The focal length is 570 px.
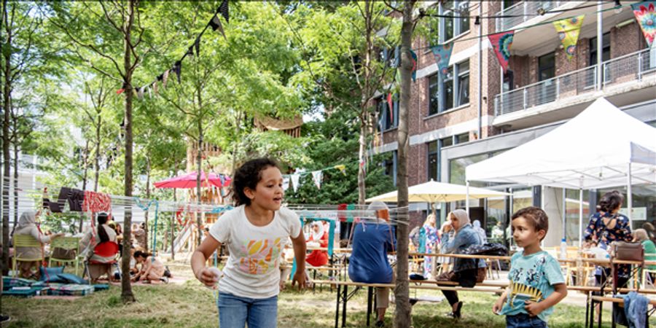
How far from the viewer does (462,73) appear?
23.5 metres

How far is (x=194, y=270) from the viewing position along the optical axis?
10.8 feet

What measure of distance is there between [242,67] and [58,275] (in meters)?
6.77

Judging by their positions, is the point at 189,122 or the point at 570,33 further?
the point at 189,122

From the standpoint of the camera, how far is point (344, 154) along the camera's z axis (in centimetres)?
2547

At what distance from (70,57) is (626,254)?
10468mm

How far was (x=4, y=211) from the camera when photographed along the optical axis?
9.53m

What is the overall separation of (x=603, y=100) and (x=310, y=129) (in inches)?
714

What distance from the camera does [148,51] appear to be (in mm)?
10273

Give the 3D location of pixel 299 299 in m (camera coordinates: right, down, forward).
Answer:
(-0.48, 2.31, 9.67)

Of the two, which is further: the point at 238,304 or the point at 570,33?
the point at 570,33

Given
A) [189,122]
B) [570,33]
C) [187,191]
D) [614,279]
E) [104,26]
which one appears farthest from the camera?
[187,191]

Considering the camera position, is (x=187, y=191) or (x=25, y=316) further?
(x=187, y=191)

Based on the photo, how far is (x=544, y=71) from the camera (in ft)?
69.2

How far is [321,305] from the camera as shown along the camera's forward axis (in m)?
9.06

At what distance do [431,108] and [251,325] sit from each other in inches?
894

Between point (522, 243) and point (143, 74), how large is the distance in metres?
12.8

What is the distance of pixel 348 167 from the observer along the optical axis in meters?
25.1

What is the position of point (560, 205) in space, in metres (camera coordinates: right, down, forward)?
(7.63, 1.38, 18.58)

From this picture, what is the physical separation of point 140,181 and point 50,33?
72.2 feet

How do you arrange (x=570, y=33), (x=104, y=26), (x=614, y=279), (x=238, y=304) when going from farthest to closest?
(x=570, y=33), (x=104, y=26), (x=614, y=279), (x=238, y=304)

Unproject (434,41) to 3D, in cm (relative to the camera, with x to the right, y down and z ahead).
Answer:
(366, -419, 1939)

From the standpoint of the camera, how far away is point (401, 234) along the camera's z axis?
243 inches
